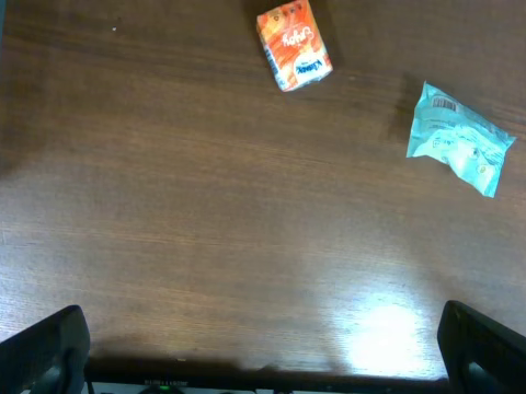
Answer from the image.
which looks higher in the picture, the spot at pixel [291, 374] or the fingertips The fingertips
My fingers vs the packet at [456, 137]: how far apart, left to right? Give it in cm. Right: 20.1 centimeters
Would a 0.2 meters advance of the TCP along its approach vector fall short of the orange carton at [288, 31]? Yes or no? Yes
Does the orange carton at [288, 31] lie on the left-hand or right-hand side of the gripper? Right
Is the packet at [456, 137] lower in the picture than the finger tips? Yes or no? No
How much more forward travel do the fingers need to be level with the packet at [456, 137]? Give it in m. Around 0.293 meters
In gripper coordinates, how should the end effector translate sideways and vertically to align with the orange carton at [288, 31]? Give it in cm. Right: 2.2 centimeters, up: 6.6 centimeters
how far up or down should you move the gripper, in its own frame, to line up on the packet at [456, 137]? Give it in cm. Down: 3.5 centimeters
